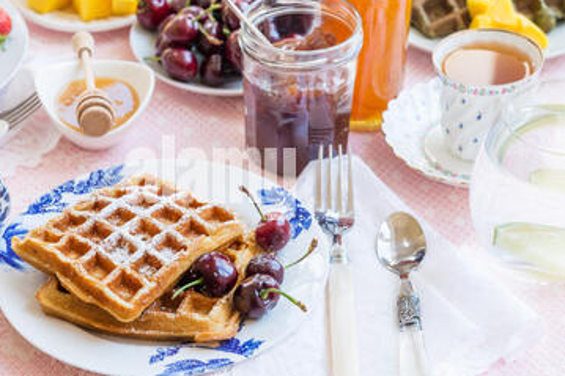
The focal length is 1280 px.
Point (120,24) appears at a camera distance of 107.5 cm.
From the look of it, the waffle on plate at (128,243) is 81.7 cm from the camera.
From where the picture was taken, the spoon at (402,263) is about 81.6 cm away.
The real-world distance between the blue and white patterned plate at (159,353) and the spoon at (402,263) is approximately 17.0 cm.
From the look of it, the blue and white patterned plate at (159,353) is 76.0 cm from the camera.
From the lens, the fork at (340,271) is about 80.8 cm away.
